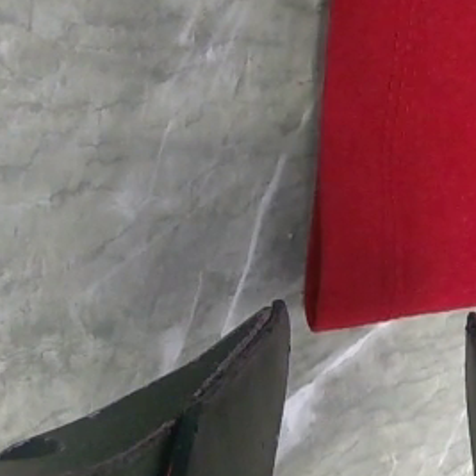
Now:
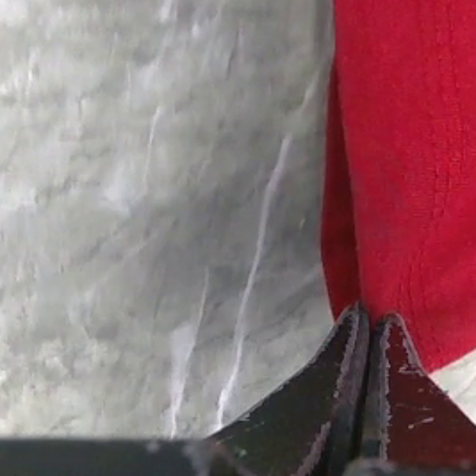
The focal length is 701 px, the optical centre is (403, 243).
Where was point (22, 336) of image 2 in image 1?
[24, 328]
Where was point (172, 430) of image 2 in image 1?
hidden
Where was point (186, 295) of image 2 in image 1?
[180, 297]
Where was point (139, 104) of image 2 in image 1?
[154, 117]
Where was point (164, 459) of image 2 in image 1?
on the gripper
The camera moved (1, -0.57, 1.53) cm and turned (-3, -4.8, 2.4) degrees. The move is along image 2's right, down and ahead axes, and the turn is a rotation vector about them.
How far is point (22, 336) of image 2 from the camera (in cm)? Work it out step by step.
In image 1: (24, 328)
Lens distortion: too large to triangulate
Depth by eye ≈ 14.5 cm
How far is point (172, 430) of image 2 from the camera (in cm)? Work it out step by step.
In image 1: hidden, so can't triangulate
Depth by eye ≈ 16.9 cm
